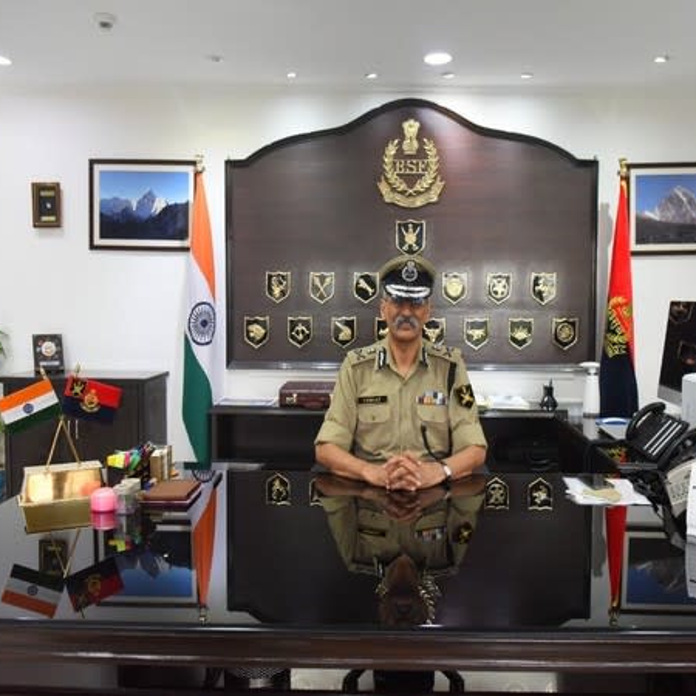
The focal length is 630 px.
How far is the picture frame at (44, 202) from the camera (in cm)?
427.0
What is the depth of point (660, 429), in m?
1.95
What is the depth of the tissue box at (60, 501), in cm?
150.5
